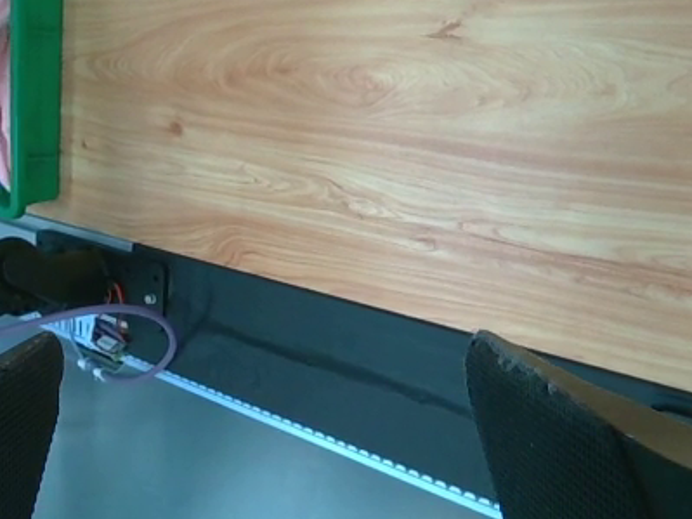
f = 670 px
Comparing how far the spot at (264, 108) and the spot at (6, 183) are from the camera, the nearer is the spot at (264, 108).
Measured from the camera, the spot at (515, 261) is 18 in away.
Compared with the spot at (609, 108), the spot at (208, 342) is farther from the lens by 8 in.
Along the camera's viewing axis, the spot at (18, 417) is 5 in out.
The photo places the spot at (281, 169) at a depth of 22 in.
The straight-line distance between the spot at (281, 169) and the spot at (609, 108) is 10 in.
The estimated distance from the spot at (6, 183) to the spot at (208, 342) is 11 in.
